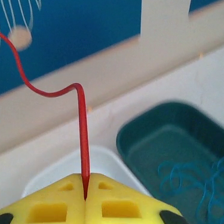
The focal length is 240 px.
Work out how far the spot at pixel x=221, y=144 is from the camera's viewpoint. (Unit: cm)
40.9 cm.
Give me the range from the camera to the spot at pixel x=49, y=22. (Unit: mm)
347 mm.
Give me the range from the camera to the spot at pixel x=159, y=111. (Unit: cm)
43.9 cm.
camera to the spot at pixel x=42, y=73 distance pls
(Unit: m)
0.403 m.
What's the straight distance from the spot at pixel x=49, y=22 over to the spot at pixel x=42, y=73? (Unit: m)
0.094 m.
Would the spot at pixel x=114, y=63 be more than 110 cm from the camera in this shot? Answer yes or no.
No.
